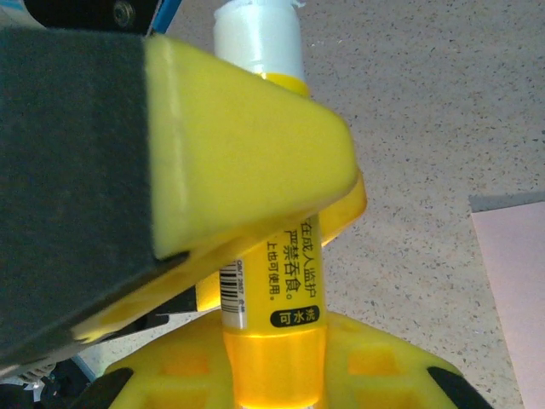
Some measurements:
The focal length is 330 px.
The glue stick seen at 271,281 is how far from the camera? Tell me briefly. Answer: 6.6 cm or so.
Looking at this photo, what's the depth of the spot at 444,200? Tell me briefly. Answer: About 30.3 cm.
Using depth, how far is the glue stick seen at 271,281 from the spot at 430,355? Tell me briefly. Answer: roughly 3.5 cm
Between the spot at 461,135 and the spot at 163,261, which is further from where the shot was taken? Tell me briefly. Answer: The spot at 461,135, it's more distant.
Would you say the spot at 430,355 or the spot at 529,149 is farther from the camera? Tell me briefly. Answer: The spot at 529,149 is deeper.
Is the spot at 20,244 nearer to the camera than the spot at 527,111, or the other way round? Tell me briefly. Answer: The spot at 20,244 is in front.
